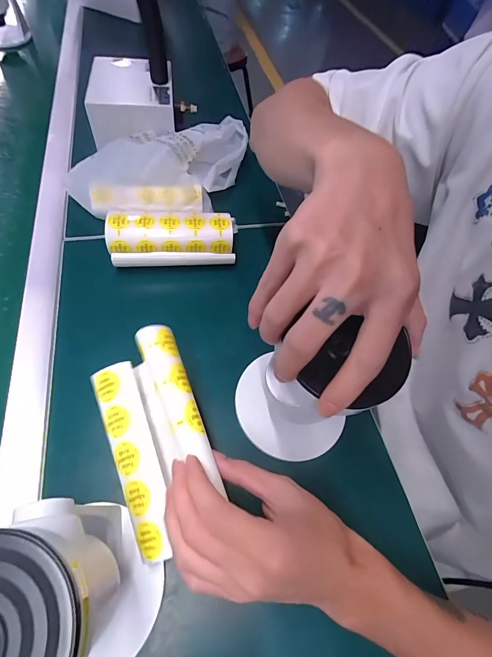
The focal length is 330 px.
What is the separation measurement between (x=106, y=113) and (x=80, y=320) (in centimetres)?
31.9

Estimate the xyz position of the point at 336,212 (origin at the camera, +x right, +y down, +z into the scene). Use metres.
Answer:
(0.048, -0.061, 0.176)

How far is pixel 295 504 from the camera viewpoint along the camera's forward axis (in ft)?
0.75

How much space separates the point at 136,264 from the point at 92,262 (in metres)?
0.09

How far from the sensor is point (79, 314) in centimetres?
44.8

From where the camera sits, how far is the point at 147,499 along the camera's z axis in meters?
0.27

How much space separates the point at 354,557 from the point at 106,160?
54.3 cm

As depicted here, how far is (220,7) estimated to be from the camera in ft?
3.90

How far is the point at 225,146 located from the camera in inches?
21.56

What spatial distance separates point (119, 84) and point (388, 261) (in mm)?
554

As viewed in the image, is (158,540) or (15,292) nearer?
(158,540)

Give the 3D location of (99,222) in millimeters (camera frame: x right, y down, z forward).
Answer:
(-219, -159, 499)

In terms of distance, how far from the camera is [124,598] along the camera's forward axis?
0.27 metres

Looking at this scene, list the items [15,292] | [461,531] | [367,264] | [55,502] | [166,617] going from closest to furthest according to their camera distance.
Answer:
[367,264]
[55,502]
[166,617]
[461,531]
[15,292]

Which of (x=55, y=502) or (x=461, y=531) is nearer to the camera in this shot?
(x=55, y=502)

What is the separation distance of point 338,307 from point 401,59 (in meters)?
0.24

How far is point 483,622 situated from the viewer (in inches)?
9.33

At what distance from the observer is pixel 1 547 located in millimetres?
145

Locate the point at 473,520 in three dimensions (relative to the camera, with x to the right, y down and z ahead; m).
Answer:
(0.224, 0.189, 0.328)

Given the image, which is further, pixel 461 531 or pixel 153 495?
pixel 461 531

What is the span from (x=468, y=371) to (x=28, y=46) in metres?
1.09

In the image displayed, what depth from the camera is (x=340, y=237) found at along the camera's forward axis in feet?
0.56

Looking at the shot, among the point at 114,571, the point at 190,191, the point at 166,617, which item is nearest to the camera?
the point at 114,571
